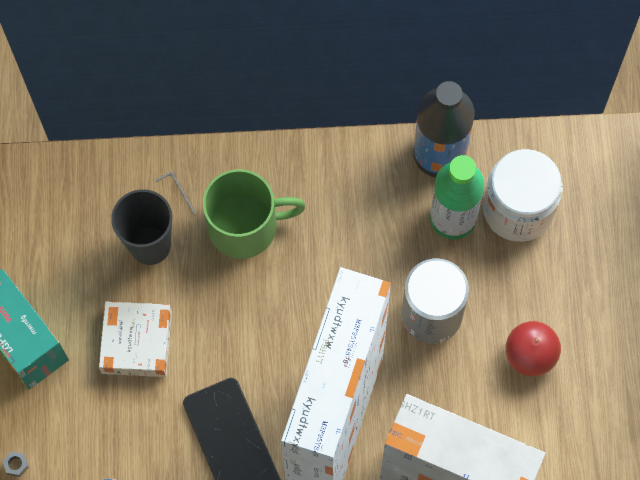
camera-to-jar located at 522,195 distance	206 cm
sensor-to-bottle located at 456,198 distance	203 cm
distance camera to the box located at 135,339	208 cm
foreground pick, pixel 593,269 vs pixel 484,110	pixel 593,269
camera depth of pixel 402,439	186 cm
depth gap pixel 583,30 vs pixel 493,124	45 cm
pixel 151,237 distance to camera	215 cm
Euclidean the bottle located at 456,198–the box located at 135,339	41 cm
